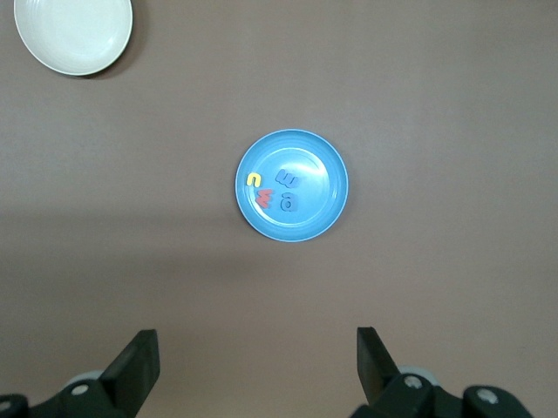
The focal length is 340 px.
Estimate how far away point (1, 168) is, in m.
0.616
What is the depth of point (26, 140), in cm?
61.1
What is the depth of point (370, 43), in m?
0.590
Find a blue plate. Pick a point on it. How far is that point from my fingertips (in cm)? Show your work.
Where the fingertips would meet: pixel (258, 333), depth ≈ 16.4 cm
Blue plate: pixel (291, 174), depth ≈ 60.8 cm
Ahead = object depth − fingertip depth = 60.8 − 16.4 = 44.4 cm
Right of the fingertips ≈ 3.0 cm
Down from the fingertips ≈ -12.4 cm
Straight-line distance = √(ahead² + right² + down²) = √(44.4² + 3.0² + (-12.4)²) = 46.2 cm
